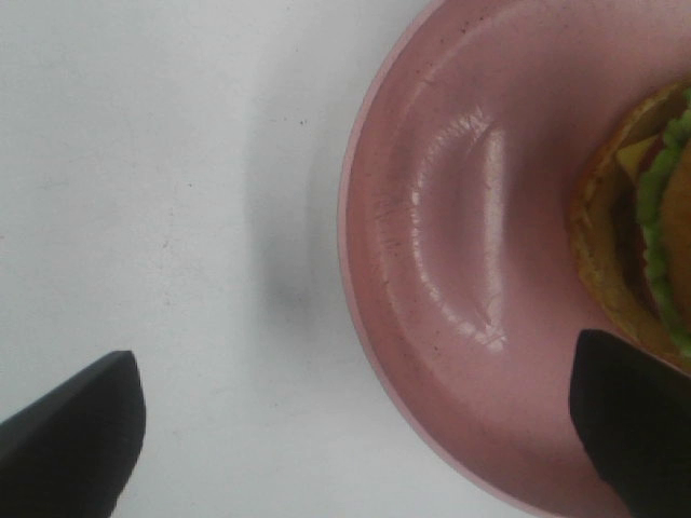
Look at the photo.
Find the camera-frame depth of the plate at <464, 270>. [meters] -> Close to 0.204 meters.
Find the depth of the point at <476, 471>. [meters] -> Close to 0.202 meters.
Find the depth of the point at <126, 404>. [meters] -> Close to 0.116 meters.
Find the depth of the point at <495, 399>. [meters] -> Close to 0.206 meters.
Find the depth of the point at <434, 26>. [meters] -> Close to 0.193 meters.
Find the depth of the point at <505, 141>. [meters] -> Close to 0.204 meters.
